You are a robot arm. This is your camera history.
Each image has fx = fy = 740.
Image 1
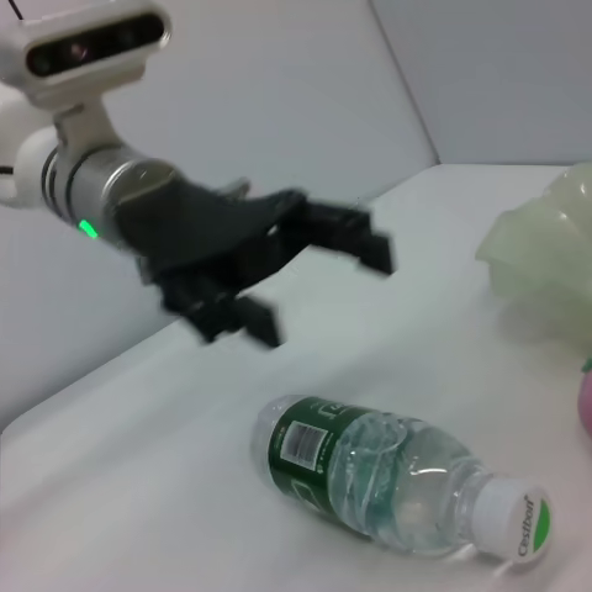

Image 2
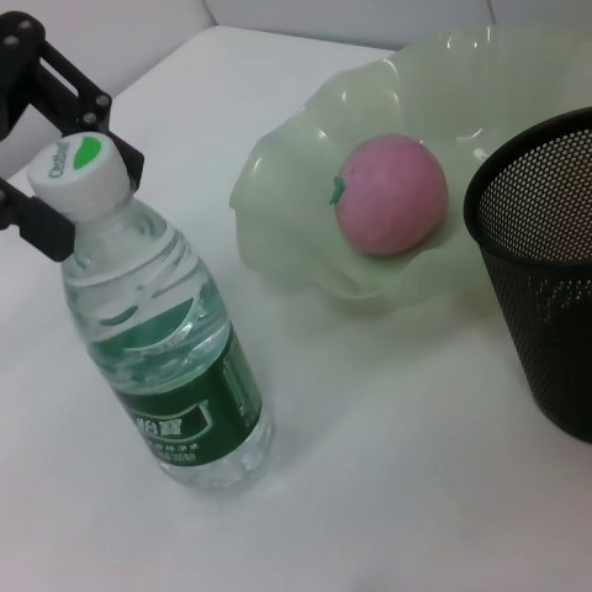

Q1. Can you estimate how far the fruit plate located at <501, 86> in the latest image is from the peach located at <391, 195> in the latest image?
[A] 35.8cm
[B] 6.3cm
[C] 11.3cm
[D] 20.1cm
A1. [C]

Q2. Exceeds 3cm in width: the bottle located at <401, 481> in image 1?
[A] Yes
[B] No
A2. [A]

